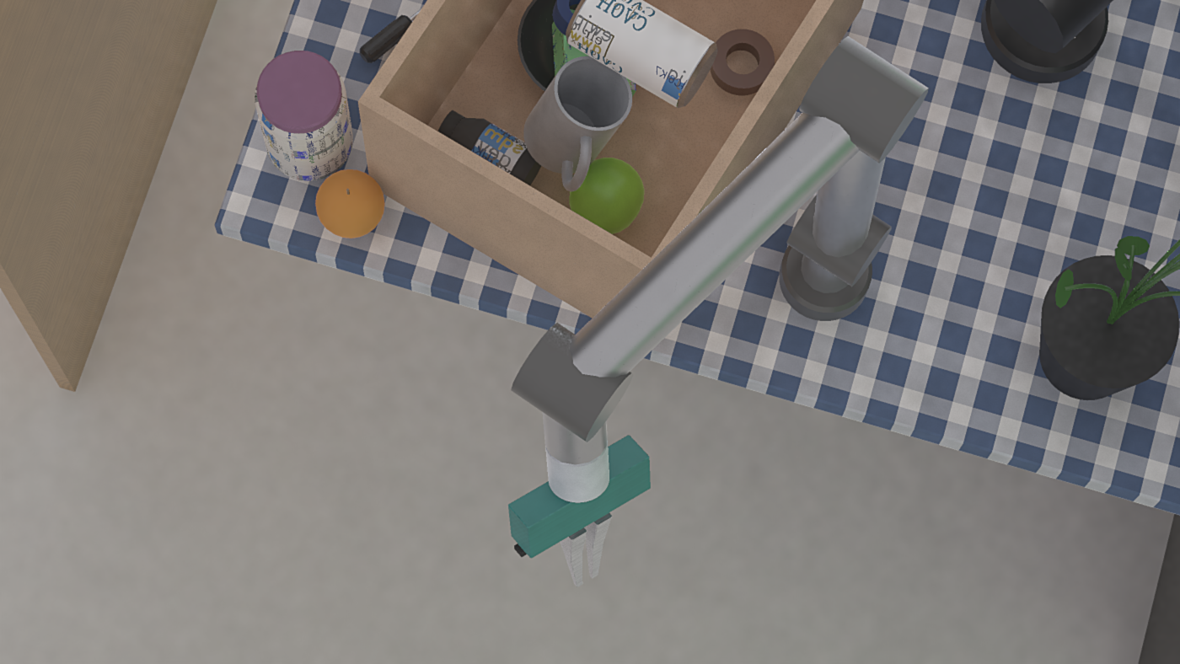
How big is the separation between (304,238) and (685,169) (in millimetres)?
362

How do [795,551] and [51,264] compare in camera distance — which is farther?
[795,551]

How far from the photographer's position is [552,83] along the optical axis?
2.469 meters

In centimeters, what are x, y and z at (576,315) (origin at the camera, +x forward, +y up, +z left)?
(257.4, 1.5, 1.3)

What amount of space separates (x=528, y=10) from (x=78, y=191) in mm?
768

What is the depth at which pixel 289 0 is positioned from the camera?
3577 millimetres

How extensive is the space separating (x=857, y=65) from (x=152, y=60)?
1532 mm

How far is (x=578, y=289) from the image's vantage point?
251.6cm

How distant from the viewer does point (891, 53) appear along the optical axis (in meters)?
2.656

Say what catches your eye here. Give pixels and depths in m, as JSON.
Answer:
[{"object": "screwdriver", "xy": [386, 38], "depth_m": 2.626}]

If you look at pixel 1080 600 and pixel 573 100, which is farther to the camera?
pixel 1080 600

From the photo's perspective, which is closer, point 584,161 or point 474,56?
point 584,161

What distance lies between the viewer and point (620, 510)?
3.400 meters

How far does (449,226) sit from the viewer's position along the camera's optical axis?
2572mm

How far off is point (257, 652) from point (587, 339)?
1.371m

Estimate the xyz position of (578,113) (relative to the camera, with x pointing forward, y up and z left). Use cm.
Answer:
(256.3, 20.1, 1.0)

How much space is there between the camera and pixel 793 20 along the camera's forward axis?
265.9cm

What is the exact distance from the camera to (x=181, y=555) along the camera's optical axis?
11.057 feet
